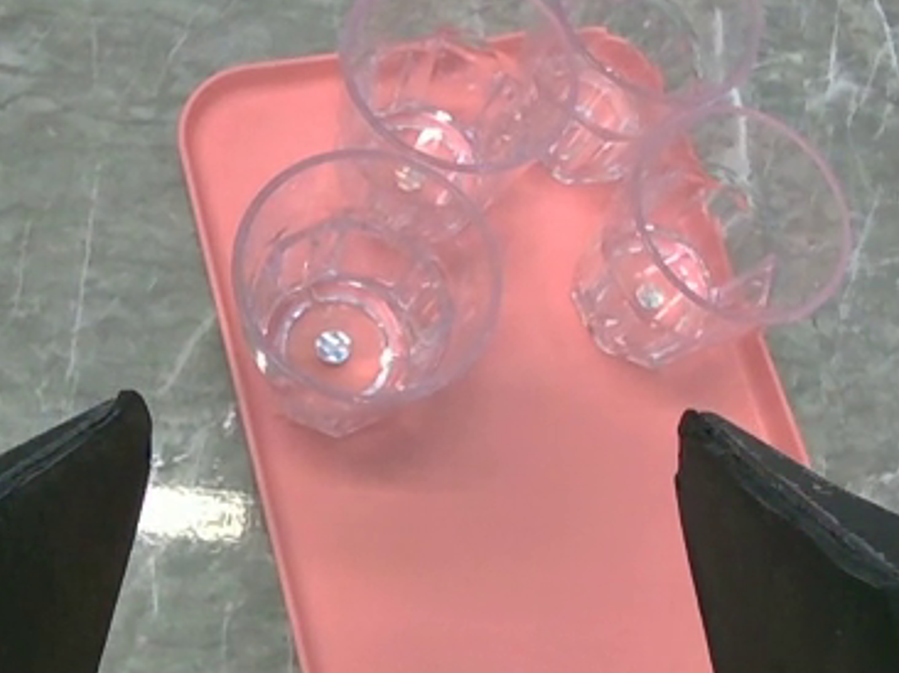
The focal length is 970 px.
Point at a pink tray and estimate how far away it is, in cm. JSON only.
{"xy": [482, 563], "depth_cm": 36.6}
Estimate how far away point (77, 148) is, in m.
0.383
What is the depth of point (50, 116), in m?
0.385
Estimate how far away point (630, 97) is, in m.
0.437
